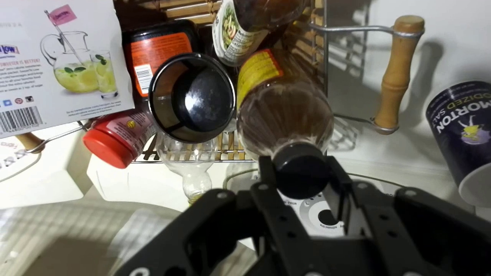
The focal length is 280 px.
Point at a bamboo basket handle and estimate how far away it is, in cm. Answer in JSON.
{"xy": [409, 23], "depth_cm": 20.3}
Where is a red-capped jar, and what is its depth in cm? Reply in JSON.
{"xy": [120, 133], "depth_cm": 34.0}
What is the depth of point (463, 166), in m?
0.299
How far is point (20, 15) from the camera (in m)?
0.245
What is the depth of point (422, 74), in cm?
35.9
